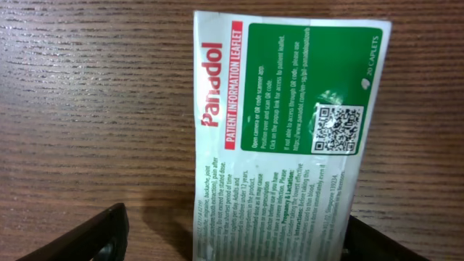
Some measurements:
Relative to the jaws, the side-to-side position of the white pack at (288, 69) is 1.5 cm right.
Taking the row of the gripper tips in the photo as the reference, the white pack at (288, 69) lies above it.
